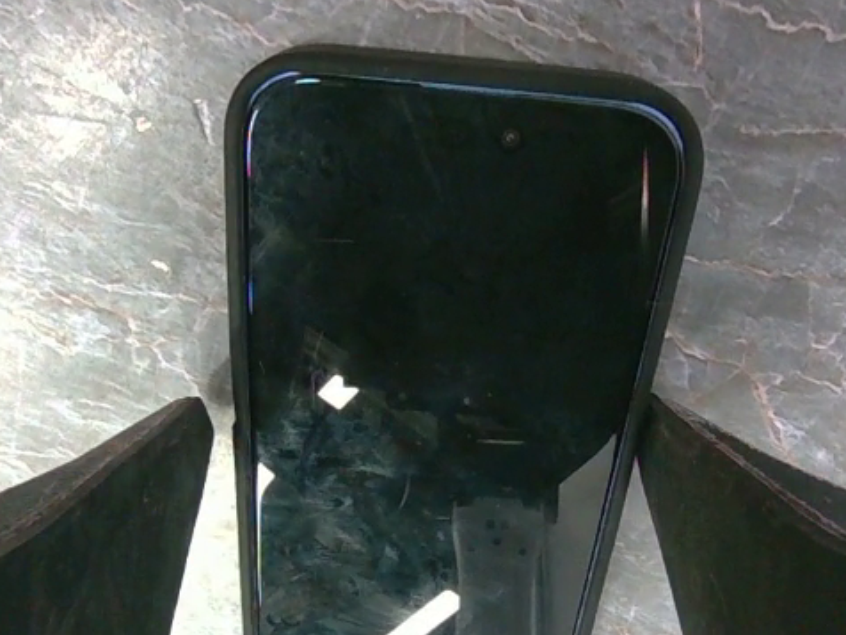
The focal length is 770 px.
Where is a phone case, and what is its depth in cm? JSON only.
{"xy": [322, 59], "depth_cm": 11.9}
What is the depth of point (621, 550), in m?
0.168
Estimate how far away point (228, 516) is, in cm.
17.0
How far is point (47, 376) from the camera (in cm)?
15.6
